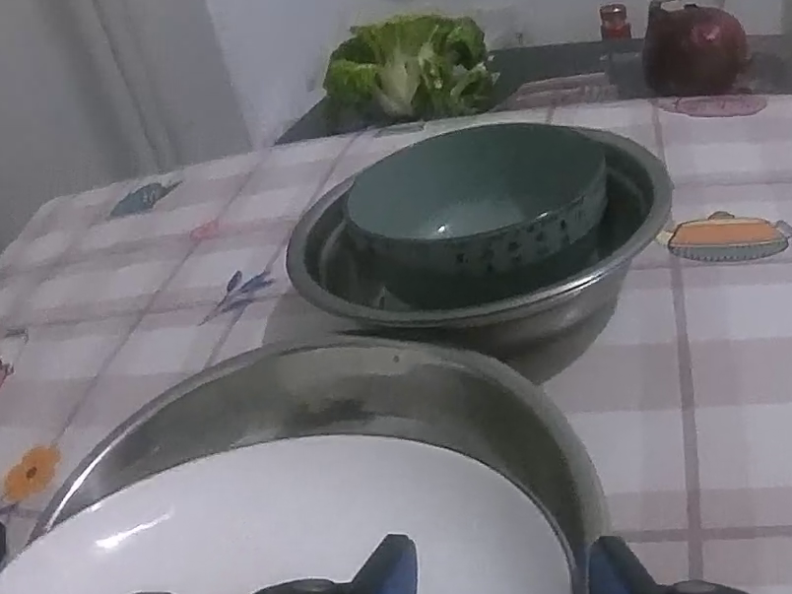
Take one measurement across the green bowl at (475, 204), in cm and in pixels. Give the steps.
Actual size ≈ 11.0 cm
Opposite edges: (347, 220), (605, 187)
Apparent size = √((605 − 347)² + (220 − 187)²) = 260 px
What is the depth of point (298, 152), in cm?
53.6
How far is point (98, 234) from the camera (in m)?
0.513
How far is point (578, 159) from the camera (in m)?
0.315
